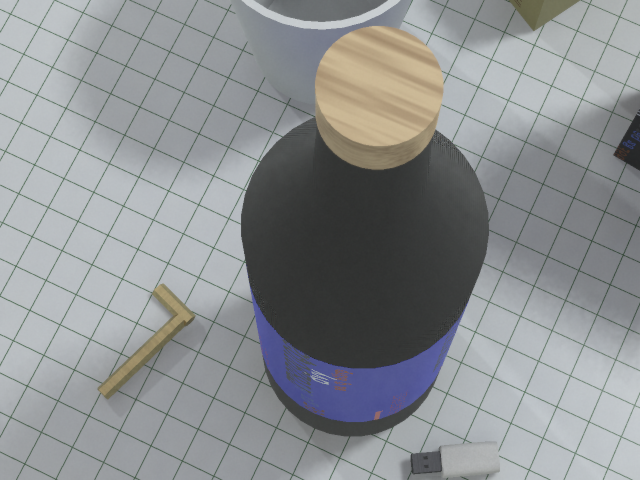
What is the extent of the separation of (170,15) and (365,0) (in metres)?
0.088

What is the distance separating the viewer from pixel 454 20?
68.5 centimetres

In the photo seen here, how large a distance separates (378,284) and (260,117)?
253 millimetres

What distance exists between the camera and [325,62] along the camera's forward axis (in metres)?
0.356

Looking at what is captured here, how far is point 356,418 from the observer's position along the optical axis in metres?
0.588

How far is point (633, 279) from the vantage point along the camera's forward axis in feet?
2.141

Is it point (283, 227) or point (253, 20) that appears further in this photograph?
point (253, 20)

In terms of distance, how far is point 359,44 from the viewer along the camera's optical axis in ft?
1.172

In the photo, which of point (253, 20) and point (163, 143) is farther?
point (163, 143)

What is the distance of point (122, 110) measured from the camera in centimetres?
67.3

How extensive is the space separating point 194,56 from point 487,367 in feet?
0.622

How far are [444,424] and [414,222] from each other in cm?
23.5

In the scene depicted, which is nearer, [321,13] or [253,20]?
[253,20]

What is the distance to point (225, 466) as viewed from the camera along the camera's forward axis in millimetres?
631

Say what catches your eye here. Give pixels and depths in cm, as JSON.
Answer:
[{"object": "hex key", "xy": [153, 342], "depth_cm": 63.9}, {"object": "plug", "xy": [458, 460], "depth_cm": 62.1}]

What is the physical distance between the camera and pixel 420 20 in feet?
2.247

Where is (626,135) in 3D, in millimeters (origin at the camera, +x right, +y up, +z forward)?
(129, 44, 641)

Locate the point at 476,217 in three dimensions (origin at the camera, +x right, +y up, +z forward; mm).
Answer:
(47, 7, 454)
